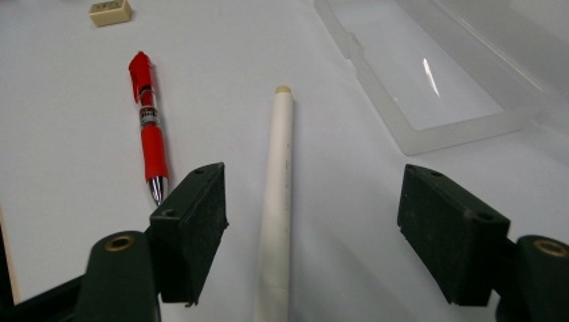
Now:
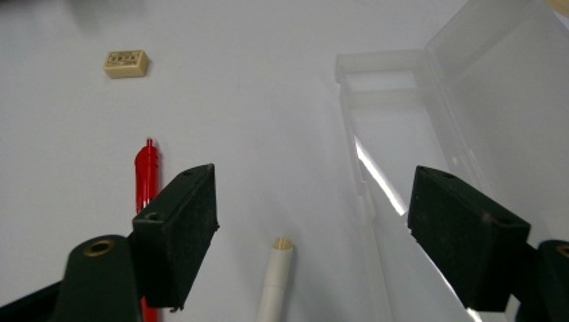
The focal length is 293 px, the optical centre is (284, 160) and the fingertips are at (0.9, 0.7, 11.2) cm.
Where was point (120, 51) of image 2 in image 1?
[104, 2]
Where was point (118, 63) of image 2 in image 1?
[103, 9]
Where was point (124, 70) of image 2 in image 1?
[109, 14]
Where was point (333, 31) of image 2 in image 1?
out of view
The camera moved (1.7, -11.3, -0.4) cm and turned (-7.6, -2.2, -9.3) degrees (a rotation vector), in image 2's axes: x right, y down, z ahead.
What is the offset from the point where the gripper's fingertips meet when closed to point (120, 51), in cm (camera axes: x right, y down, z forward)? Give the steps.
Same point in image 1: (104, 2)
Lens distortion: small
With the camera's turn undone = (104, 2) rotated by (7.6, 2.2, 9.3) degrees = (136, -77)
Disparity in y = -77 − 51 = -128 px
Pixels from centre = -77 − 160 = -237 px
Depth = (focal length × move down − pixels from centre × move ahead) / disparity = (293 × (-11.3) − (-237) × (-0.4)) / (-128) = (-3310.9 − 94.8) / (-128) = -3405.7 / (-128) = 26.6 cm
Right of the camera ≈ -15.1 cm
Down from the camera ≈ -10.0 cm
Offset = (right, down, depth) − fingertips = (-15.1, -10.0, 26.6) − (0.9, 0.7, 11.2) = (-16.0, -10.7, 15.4) cm
Between the fingers? no
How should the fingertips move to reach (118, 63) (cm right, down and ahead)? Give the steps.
Same point in image 1: (103, 9)
Lens distortion: small
With the camera's turn undone = (103, 9) rotated by (7.6, 2.2, 9.3) degrees = (134, -69)
Disparity in y = -69 − 63 = -132 px
Pixels from centre = -69 − 160 = -229 px
Depth = (focal length × move down − pixels from centre × move ahead) / disparity = (293 × (-11.3) − (-229) × (-0.4)) / (-132) = (-3310.9 − 91.6) / (-132) = -3402.5 / (-132) = 25.8 cm
Right of the camera = (x − centre x) × depth / focal length = (118 − 284) × 25.8 / 293 = -14.6 cm
Down from the camera = (y − centre y) × depth / focal length = (63 − 160) × 25.8 / 293 = -8.5 cm
Offset = (right, down, depth) − fingertips = (-14.6, -8.5, 25.8) − (0.9, 0.7, 11.2) = (-15.5, -9.2, 14.6) cm
Between the fingers? no
